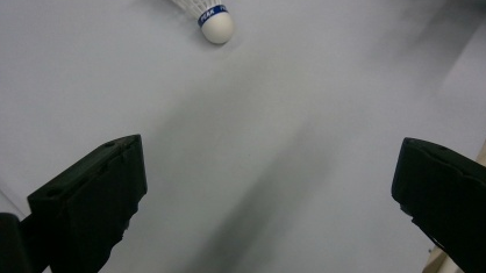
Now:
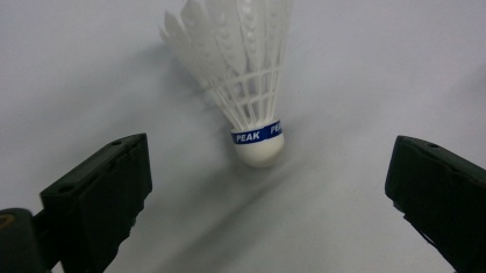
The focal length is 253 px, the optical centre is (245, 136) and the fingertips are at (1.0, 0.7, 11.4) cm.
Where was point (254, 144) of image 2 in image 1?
[212, 18]
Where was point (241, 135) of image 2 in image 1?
[203, 15]
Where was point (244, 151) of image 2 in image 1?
[207, 29]
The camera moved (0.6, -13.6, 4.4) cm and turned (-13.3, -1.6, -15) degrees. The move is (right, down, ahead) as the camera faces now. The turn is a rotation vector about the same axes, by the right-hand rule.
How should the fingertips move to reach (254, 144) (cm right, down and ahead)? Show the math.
Match in image 1: (212, 18)
Lens distortion: small
Corrected for the turn = (212, 18) rotated by (13.3, 1.6, 15) degrees = (260, -68)
Parallax in y = -68 - 144 = -212 px
Pixels from centre = -68 - 136 = -204 px
Depth = (focal length * move down - pixels from centre * move ahead) / parallax = (253 * (-13.6) - (-204) * 4.4) / (-212) = (-3440.8 - (-897.6)) / (-212) = -2543.2 / (-212) = 12.0 cm
Right of the camera = (x - centre x) * depth / focal length = (254 - 245) * 12.0 / 253 = 0.4 cm
Down from the camera = (y - centre y) * depth / focal length = (144 - 136) * 12.0 / 253 = 0.4 cm
From the fingertips = (right, down, depth) - fingertips = (0.4, 0.4, 12.0) - (1.0, 0.7, 11.4) = (-0.6, -0.3, 0.6) cm
Would the fingertips close on that exact spot? maybe
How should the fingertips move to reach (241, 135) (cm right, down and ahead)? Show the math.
Match in image 1: (203, 15)
Lens distortion: small
Corrected for the turn = (203, 15) rotated by (13.3, 1.6, 15) degrees = (250, -74)
Parallax in y = -74 - 135 = -209 px
Pixels from centre = -74 - 136 = -210 px
Depth = (focal length * move down - pixels from centre * move ahead) / parallax = (253 * (-13.6) - (-210) * 4.4) / (-209) = (-3440.8 - (-924)) / (-209) = -2516.8 / (-209) = 12.0 cm
Right of the camera = (x - centre x) * depth / focal length = (241 - 245) * 12.0 / 253 = -0.2 cm
Down from the camera = (y - centre y) * depth / focal length = (135 - 136) * 12.0 / 253 = 0.0 cm
From the fingertips = (right, down, depth) - fingertips = (-0.2, 0.0, 12.0) - (1.0, 0.7, 11.4) = (-1.2, -0.7, 0.6) cm
Would the fingertips close on that exact spot? maybe
